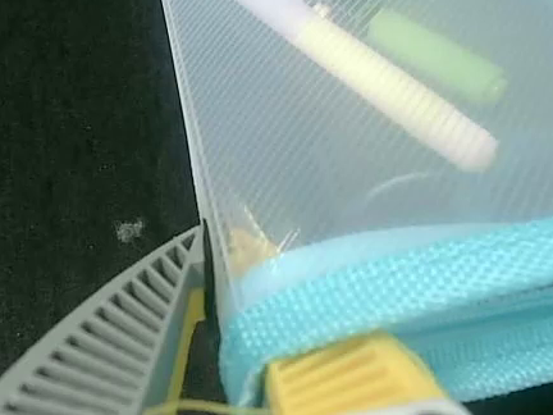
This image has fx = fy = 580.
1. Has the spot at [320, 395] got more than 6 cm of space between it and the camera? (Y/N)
Y
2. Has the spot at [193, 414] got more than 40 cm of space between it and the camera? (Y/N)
N
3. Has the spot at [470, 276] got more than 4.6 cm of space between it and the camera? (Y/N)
Y
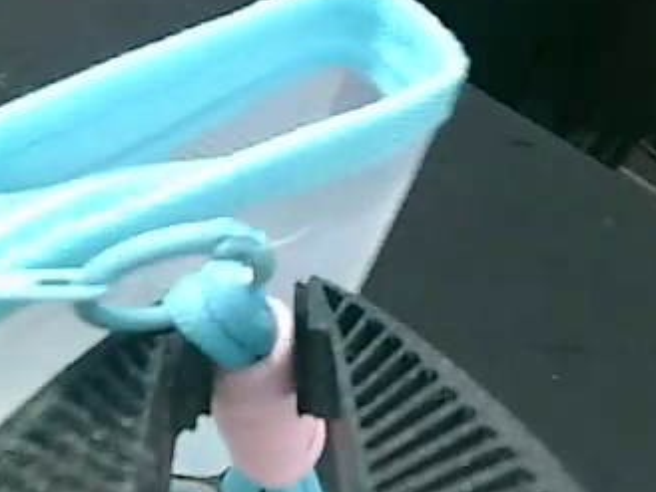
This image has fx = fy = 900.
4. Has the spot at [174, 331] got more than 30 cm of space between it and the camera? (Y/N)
N
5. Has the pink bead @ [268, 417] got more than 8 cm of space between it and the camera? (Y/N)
Y
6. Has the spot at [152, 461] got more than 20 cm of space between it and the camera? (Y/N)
N
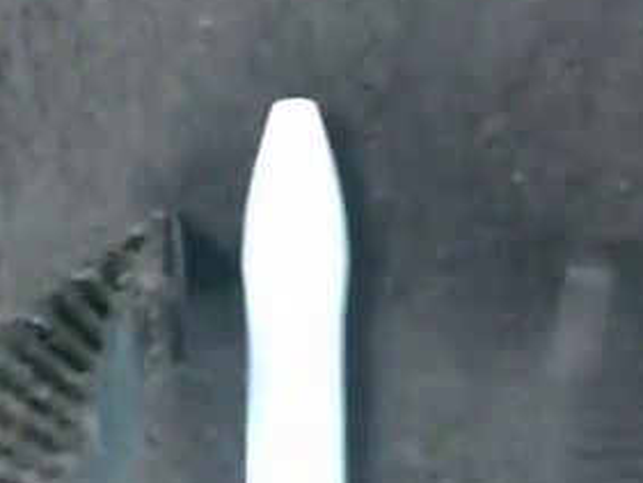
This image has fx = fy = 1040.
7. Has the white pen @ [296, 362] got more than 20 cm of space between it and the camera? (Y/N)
N
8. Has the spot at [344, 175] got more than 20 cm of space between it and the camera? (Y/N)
N
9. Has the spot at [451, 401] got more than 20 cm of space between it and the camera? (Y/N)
N
